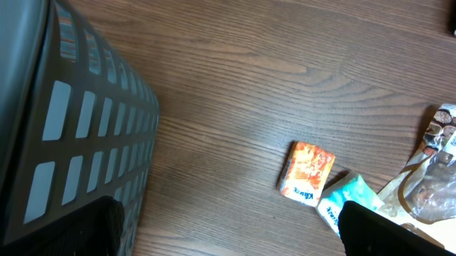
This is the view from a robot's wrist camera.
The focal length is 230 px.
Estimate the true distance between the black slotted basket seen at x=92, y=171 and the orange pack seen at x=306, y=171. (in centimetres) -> Roughly 24.9 cm in a straight line.
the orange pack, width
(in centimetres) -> roughly 5.4 cm
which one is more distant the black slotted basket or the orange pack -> The orange pack lies farther out.
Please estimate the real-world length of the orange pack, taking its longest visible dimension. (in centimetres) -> I'd guess 7.6 cm.
